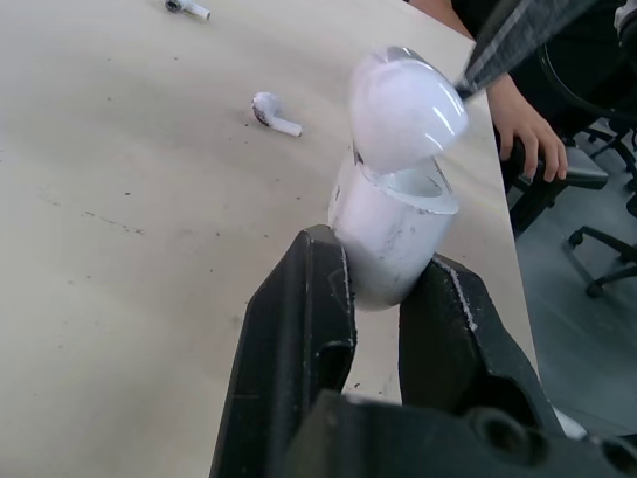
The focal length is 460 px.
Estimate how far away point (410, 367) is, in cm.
7.8
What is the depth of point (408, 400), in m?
0.077
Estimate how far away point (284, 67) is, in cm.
30.3
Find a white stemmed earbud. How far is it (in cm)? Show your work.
Pixel: (265, 104)
Endpoints: (256, 93), (287, 133)
Apparent span = sqrt((287 - 256)**2 + (133 - 93)**2) = 51 px
Real span ~ 2.6 cm
Depth = focal length * real span / apparent span = 460 * 2.6 / 51 = 23.5 cm
